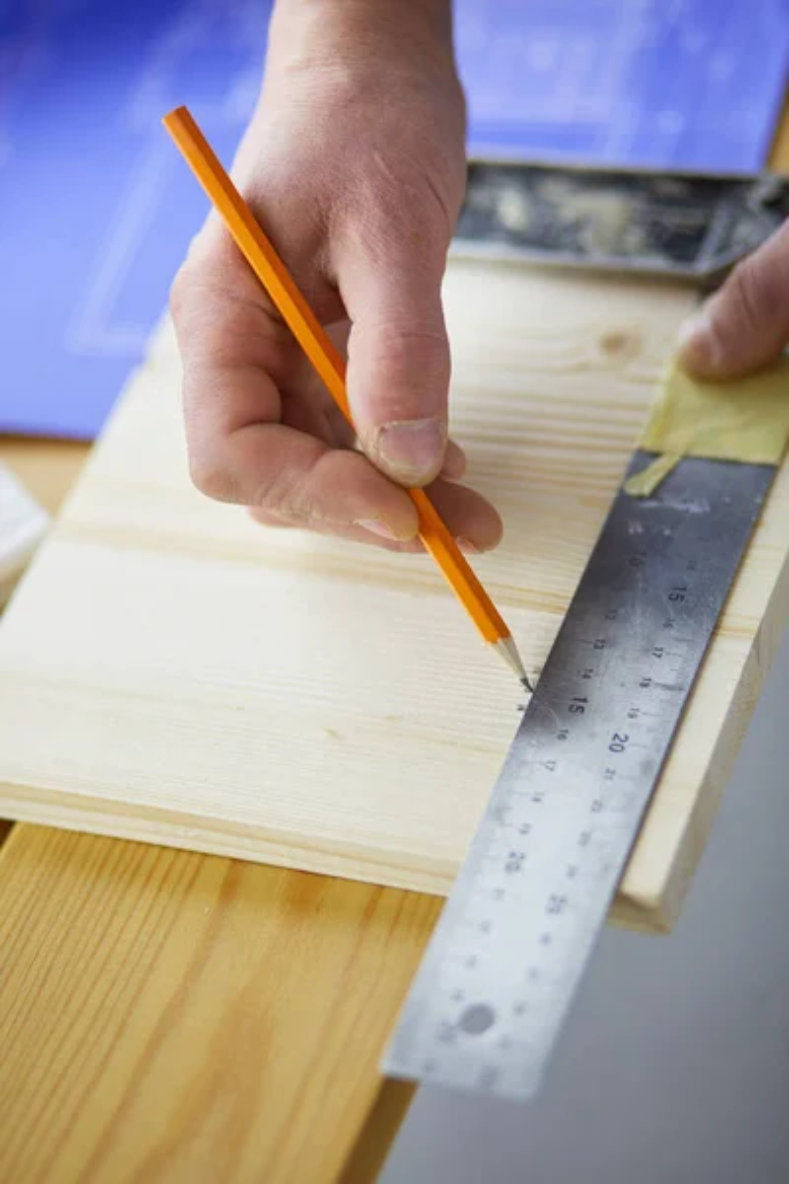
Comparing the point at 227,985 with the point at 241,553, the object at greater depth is the point at 241,553.
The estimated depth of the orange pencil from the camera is 54 cm.
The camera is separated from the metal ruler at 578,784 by 50 cm.
